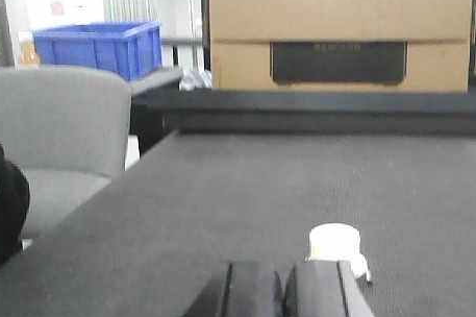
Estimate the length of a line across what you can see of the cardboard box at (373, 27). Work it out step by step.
Physical size ~ 43.8 cm
Edges: (210, 27), (470, 27)
Size in pixels = 470 - 210 = 260 px
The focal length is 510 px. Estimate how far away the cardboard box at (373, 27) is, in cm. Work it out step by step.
Distance from the camera = focal length * physical size / size in pixels = 510 * 43.8 / 260 = 85.9 cm
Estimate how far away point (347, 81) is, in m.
0.877
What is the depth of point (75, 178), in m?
1.298
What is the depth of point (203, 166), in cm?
76.7
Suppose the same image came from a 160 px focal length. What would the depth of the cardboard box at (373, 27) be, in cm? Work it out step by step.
Distance from the camera = focal length * physical size / size in pixels = 160 * 43.8 / 260 = 27.0 cm
